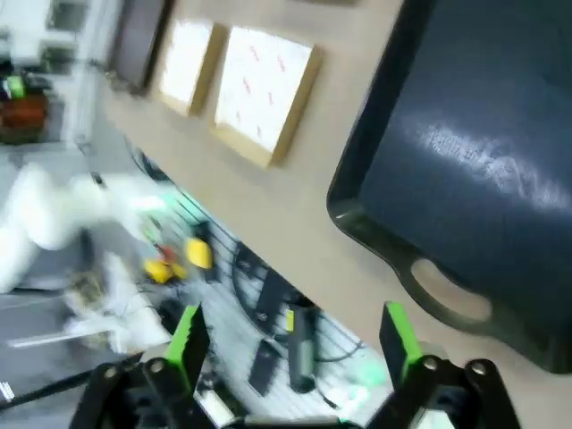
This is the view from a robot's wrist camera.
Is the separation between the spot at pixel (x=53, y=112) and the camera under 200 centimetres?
No

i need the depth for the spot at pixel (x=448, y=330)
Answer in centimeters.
26.6 centimetres

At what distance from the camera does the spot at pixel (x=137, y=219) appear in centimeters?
81.6 centimetres

